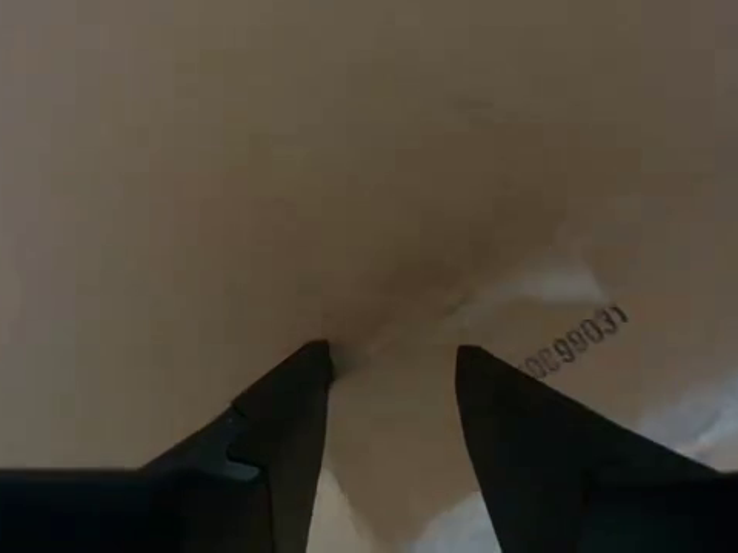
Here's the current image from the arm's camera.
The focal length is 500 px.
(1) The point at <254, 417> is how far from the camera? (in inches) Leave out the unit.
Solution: 2.8
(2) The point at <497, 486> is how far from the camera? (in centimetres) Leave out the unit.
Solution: 8.5
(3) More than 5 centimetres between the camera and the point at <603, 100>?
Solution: Yes
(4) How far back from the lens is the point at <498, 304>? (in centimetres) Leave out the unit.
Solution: 11.0
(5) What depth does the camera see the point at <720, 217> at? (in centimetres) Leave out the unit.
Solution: 10.6
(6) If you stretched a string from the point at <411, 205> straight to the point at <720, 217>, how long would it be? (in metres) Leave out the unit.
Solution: 0.065
